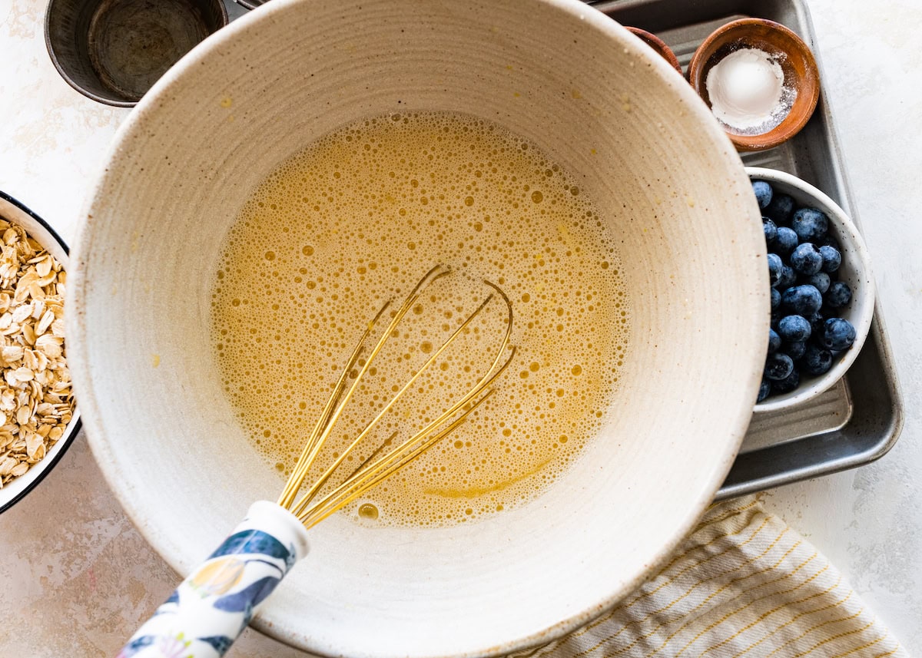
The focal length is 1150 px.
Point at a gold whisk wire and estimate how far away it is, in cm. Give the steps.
Pixel: (409, 445)
Opposite edges: (295, 514), (502, 290)
Span in the image = sqrt((502 - 295)^2 + (514 - 290)^2) = 305 px
Actual span ≈ 13.5 cm
Depth = focal length * actual span / span in the image = 1150 * 13.5 / 305 = 50.9 cm
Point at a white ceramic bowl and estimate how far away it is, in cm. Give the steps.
Pixel: (845, 274)
Opposite edges: (817, 189), (833, 385)
Span in the image = sqrt((833 - 817)^2 + (385 - 189)^2) = 197 px
Actual span ≈ 9.0 cm
Depth = focal length * actual span / span in the image = 1150 * 9.0 / 197 = 52.5 cm
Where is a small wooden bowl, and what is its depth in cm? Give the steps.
Pixel: (788, 63)
Opposite edges: (720, 27), (806, 123)
Span in the image = sqrt((806 - 720)^2 + (123 - 27)^2) = 129 px
Actual span ≈ 6.2 cm
Depth = focal length * actual span / span in the image = 1150 * 6.2 / 129 = 55.3 cm
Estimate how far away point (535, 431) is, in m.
0.522
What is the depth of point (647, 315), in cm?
50.6
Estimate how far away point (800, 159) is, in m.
0.567
